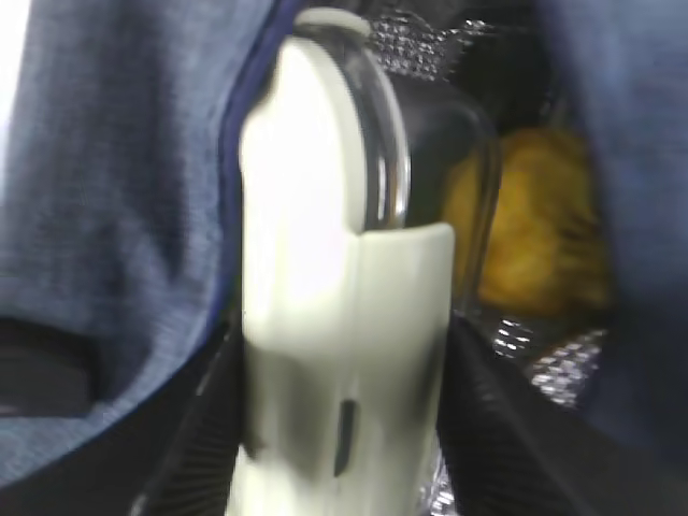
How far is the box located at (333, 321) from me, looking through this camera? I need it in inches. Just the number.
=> 3.7
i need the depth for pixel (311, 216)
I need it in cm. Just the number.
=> 9.2
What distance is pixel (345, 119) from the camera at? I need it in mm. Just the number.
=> 89
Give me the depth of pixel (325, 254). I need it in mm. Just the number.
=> 92
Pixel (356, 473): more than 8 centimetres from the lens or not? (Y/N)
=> Y.
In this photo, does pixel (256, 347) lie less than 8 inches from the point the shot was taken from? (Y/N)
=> Y.
